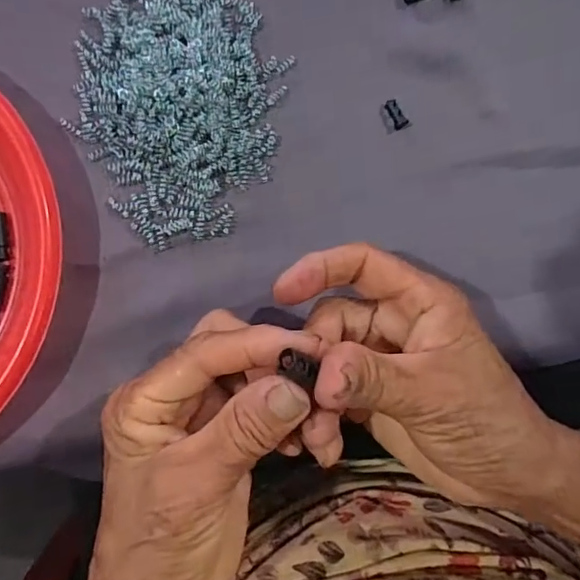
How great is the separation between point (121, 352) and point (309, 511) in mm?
147

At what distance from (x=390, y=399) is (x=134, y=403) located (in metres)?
0.097

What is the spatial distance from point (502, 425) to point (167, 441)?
12.7cm

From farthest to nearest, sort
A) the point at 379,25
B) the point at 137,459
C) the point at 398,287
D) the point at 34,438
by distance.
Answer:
the point at 379,25 > the point at 34,438 > the point at 398,287 > the point at 137,459

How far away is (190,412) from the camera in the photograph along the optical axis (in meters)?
0.208

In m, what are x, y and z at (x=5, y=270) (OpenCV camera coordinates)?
(-0.147, -0.010, 0.248)

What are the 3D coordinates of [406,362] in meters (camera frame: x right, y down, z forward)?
(0.045, 0.028, 0.196)

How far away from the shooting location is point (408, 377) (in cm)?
19.2

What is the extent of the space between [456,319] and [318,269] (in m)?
0.061

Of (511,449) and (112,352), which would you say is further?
(112,352)

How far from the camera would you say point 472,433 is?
0.632ft

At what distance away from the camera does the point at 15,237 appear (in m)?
0.251

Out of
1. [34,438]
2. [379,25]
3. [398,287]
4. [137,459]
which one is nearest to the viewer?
[137,459]

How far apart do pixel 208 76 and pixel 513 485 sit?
238mm

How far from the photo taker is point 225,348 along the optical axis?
18.8 cm

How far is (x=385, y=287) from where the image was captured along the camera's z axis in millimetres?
217

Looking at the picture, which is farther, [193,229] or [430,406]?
[193,229]

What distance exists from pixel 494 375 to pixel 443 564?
124mm

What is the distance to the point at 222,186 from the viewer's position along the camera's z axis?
0.269m

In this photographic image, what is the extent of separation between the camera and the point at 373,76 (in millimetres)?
282

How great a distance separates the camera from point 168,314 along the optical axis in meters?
0.263

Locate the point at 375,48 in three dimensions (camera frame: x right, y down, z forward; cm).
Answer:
(4.9, -14.0, 28.2)

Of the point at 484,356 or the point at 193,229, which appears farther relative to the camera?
the point at 193,229
